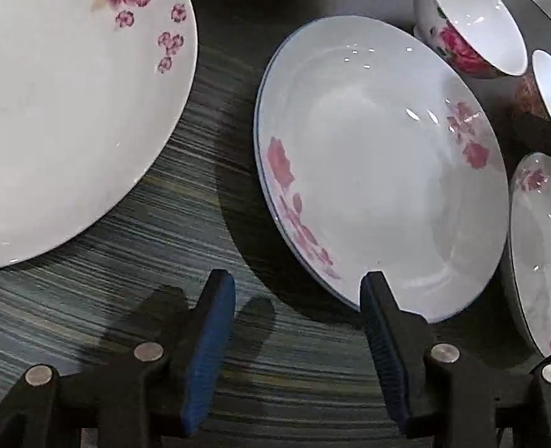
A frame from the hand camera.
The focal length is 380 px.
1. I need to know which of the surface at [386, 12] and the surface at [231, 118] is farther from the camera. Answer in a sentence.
The surface at [386, 12] is the farther one.
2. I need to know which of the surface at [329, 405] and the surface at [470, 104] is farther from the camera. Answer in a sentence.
The surface at [470, 104] is the farther one.
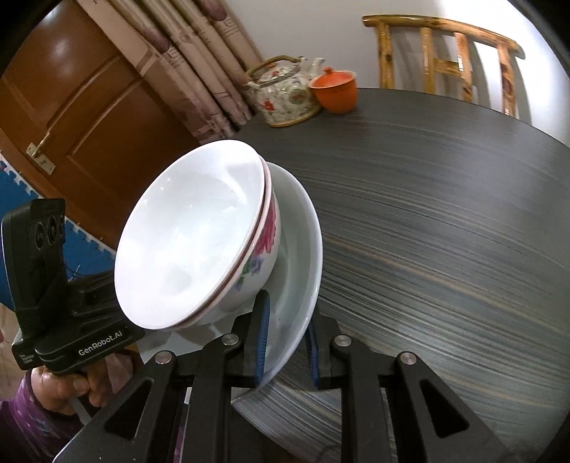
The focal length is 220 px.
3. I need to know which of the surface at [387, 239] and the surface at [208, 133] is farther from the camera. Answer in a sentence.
The surface at [208, 133] is the farther one.
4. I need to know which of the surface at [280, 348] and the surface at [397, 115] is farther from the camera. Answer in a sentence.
The surface at [397, 115] is the farther one.
